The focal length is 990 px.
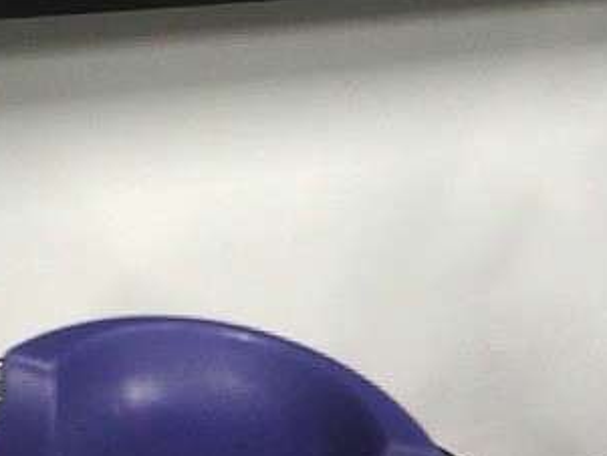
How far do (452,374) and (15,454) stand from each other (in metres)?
0.422

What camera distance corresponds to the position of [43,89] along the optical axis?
1.105 feet

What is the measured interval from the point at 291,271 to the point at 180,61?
111 mm

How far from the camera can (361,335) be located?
0.467 m

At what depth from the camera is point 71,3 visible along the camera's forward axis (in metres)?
0.268

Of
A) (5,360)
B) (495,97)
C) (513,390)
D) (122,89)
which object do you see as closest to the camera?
(5,360)

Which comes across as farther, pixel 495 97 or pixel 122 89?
pixel 495 97

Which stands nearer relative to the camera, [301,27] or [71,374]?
[71,374]

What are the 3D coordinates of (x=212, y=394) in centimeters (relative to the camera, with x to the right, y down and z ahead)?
(-1.2, 2.1, 12.7)

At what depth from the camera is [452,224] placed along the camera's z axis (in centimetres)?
47.2

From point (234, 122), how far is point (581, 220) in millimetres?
217

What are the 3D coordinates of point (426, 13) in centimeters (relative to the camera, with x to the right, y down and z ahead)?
(4.9, -8.7, 41.7)

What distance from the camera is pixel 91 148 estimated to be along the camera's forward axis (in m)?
0.355

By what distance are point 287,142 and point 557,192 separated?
0.164 m

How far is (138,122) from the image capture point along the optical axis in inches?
14.25

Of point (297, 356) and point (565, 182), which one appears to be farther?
point (565, 182)

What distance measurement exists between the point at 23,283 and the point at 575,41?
0.271 metres

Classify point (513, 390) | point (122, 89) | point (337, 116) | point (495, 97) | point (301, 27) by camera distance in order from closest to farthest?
point (122, 89) < point (301, 27) < point (337, 116) < point (495, 97) < point (513, 390)

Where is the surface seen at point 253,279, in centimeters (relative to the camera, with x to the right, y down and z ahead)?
(-2.1, 2.2, 41.9)

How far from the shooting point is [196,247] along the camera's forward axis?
0.397 metres

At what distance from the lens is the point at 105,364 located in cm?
12.3

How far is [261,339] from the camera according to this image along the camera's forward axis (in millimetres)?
131
